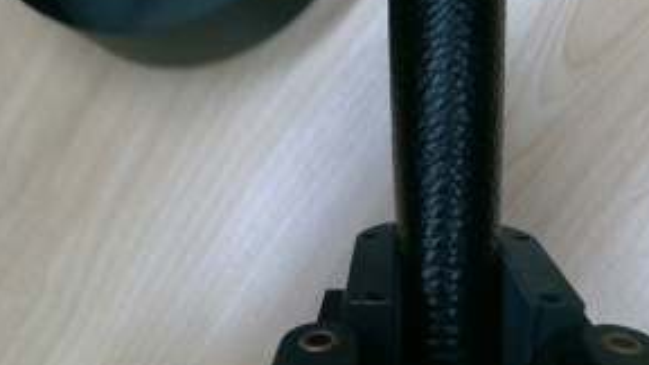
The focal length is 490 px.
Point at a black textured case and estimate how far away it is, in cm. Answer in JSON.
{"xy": [447, 136], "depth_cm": 8.6}
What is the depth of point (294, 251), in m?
0.186
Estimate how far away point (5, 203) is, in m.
0.212
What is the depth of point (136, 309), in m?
0.197
